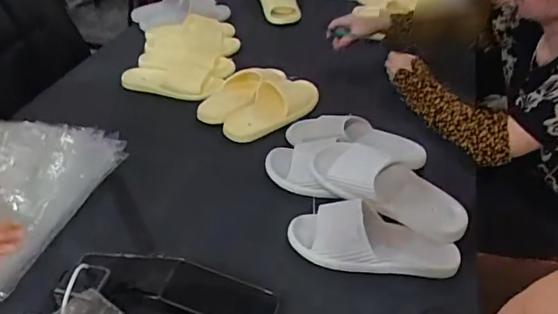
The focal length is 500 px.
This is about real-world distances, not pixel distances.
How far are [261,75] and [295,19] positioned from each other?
0.684 metres

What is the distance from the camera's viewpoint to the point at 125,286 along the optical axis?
738 mm

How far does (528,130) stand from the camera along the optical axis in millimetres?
1033

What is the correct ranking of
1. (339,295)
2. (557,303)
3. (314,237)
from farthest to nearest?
(314,237) → (339,295) → (557,303)

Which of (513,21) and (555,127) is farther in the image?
(513,21)

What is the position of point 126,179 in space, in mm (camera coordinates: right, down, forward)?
(-299, 44, 991)

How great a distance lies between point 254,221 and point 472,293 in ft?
1.296

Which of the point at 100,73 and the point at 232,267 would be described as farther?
the point at 100,73

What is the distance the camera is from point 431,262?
2.609 ft

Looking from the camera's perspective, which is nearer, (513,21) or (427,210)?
(427,210)

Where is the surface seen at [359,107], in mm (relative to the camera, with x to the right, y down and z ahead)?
(187, -116, 1175)

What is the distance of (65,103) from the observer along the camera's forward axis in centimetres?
129.1

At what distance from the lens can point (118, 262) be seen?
76.8 centimetres

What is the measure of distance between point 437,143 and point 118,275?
701 mm

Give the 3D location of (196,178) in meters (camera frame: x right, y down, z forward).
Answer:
(-0.165, 0.043, 1.011)

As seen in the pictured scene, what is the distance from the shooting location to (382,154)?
91.8 cm

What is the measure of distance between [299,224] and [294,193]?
0.329 feet

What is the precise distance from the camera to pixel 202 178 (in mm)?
1008

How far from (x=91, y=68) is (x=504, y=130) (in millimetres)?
987

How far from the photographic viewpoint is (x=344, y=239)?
0.788 meters

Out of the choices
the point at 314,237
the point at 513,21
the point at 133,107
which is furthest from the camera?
the point at 513,21

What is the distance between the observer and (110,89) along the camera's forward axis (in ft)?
4.076

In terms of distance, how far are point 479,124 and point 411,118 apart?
0.163 m
